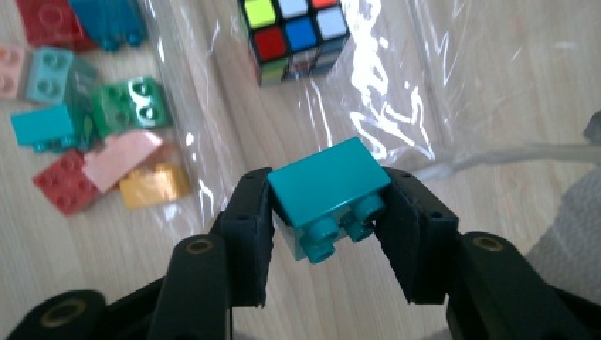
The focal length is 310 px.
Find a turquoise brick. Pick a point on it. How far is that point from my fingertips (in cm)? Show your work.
Where the fingertips would meet: at (324, 188), depth ≈ 11.2 cm
Turquoise brick: at (53, 129), depth ≈ 18.0 cm
Forward = object depth - fingertip depth = 18.0 - 11.2 = 6.8 cm
Right of the fingertips ≈ -15.4 cm
Down from the fingertips ≈ -3.0 cm
Straight-line distance = sqrt(forward^2 + right^2 + down^2) = sqrt(6.8^2 + (-15.4)^2 + (-3.0)^2) = 17.1 cm
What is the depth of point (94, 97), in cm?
19.6
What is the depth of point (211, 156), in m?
0.223
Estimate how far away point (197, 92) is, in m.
0.220
